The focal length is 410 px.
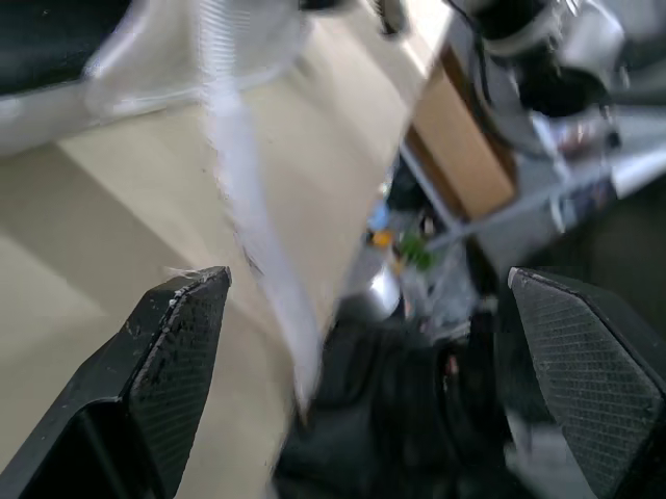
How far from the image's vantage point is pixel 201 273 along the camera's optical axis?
0.309ft

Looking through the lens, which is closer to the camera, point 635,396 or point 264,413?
point 635,396

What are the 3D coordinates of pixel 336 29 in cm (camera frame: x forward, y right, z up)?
(24.3, 0.2, 13.2)

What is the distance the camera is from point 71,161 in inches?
4.01

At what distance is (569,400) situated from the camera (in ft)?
0.254

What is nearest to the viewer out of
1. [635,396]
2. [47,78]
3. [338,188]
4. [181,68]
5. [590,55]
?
[635,396]

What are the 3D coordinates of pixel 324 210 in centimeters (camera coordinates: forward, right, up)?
(17.7, -0.4, 1.7)

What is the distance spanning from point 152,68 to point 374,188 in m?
0.123

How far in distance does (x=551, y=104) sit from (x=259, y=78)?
254 millimetres

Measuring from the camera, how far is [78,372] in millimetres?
60

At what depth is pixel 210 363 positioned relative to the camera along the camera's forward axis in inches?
3.56

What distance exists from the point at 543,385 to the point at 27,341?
0.109 metres

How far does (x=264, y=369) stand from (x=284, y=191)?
0.068 metres

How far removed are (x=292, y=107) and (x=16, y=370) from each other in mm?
144

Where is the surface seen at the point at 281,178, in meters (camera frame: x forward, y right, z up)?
(0.160, -0.020, 0.028)

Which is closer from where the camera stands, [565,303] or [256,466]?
[565,303]

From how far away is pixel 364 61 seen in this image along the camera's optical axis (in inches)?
10.27

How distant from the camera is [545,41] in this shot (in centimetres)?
28.9

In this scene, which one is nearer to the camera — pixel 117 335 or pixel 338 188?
pixel 117 335

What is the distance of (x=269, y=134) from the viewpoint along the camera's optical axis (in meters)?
0.163

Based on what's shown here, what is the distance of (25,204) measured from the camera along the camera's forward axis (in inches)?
3.60

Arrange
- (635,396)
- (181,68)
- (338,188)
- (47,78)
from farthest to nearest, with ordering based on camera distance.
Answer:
(338,188) → (181,68) → (47,78) → (635,396)

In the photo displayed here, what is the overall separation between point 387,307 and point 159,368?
379mm
